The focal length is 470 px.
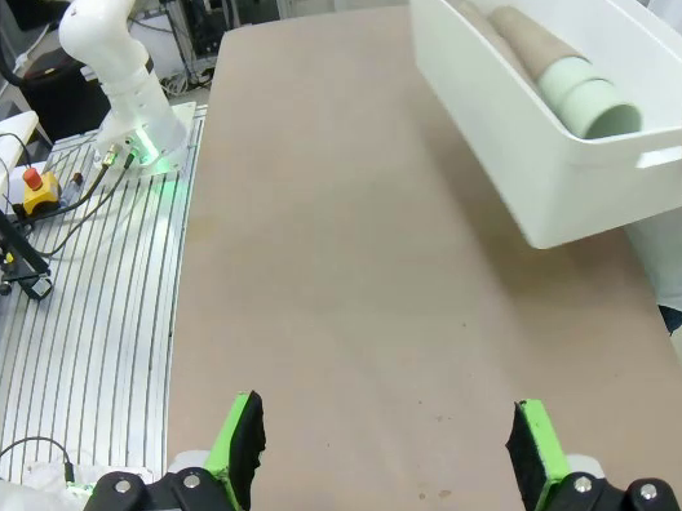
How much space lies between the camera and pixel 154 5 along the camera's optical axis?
7.175 feet

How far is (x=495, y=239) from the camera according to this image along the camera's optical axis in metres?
0.57

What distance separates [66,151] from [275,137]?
665mm

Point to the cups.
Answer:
(567, 79)

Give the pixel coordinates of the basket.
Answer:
(523, 154)

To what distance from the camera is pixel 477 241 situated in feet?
1.87

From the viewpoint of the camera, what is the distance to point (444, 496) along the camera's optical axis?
40.1cm

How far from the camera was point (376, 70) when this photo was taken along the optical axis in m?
0.81

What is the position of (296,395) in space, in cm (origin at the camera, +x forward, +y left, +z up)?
(48.1, 4.9, -15.1)

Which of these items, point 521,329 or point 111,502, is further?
point 521,329

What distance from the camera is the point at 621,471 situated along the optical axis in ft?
1.25

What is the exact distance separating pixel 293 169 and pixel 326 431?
1.273 ft

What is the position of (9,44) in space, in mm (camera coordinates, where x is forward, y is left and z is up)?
(3253, 3167, 2009)

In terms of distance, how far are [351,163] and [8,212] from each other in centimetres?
84.3

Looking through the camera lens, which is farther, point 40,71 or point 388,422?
point 40,71

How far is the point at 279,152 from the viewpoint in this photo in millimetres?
705

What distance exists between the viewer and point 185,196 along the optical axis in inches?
34.18

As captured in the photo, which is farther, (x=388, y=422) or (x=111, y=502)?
(x=388, y=422)

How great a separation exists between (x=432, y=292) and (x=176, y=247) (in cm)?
48.7
